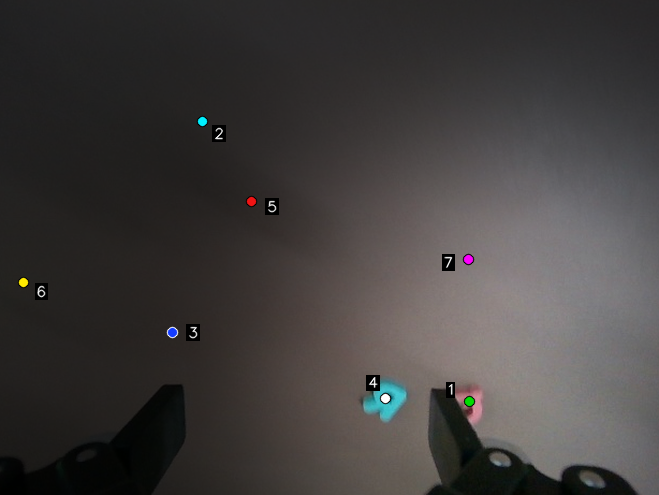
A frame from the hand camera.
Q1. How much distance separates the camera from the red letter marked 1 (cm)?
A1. 33.2cm

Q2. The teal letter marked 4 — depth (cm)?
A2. 34.4cm

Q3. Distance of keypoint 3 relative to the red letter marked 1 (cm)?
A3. 25.2cm

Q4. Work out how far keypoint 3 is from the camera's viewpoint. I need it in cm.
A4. 35.0cm

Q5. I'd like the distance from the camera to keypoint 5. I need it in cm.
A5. 30.4cm

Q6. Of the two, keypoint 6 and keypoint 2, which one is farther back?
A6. keypoint 6

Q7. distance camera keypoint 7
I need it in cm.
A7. 30.2cm

